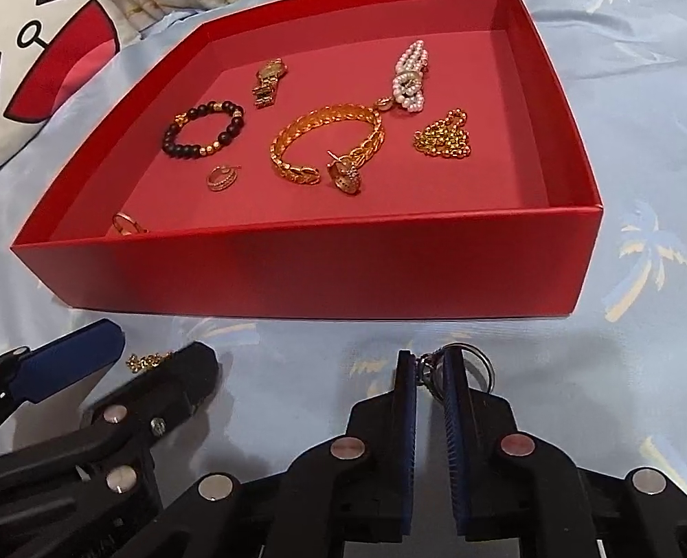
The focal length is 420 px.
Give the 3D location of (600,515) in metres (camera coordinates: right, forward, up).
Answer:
(0.044, 0.058, -0.044)

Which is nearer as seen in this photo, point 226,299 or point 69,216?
point 226,299

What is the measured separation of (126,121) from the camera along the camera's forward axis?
0.761ft

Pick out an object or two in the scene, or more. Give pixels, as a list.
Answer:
- metal ring (479, 368)

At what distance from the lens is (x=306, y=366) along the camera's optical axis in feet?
0.46

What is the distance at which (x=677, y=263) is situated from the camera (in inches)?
4.71

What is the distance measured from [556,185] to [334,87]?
165 millimetres

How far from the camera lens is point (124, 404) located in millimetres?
100

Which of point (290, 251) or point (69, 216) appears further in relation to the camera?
point (69, 216)

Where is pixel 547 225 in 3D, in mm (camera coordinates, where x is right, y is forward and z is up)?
(48, 92, 13)

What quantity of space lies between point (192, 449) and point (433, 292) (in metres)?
0.10

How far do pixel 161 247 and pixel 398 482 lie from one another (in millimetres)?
100

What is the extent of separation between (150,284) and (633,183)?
0.20 meters

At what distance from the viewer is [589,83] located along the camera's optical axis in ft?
0.62

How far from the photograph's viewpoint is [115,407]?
0.10 metres

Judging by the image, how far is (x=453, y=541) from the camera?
0.10 meters

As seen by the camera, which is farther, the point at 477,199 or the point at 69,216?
the point at 69,216

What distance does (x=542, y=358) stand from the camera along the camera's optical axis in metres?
0.12
